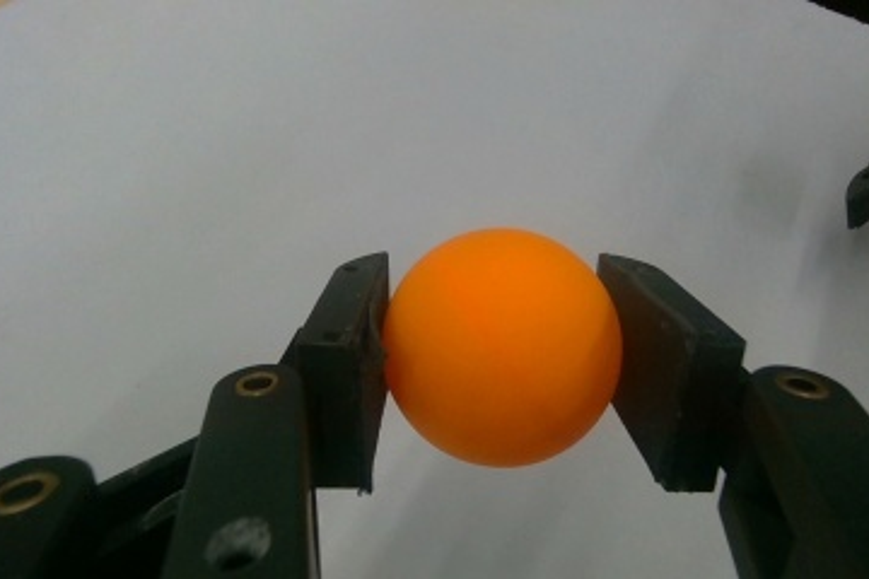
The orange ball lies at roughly eight centimetres from the camera.
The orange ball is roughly four centimetres across.
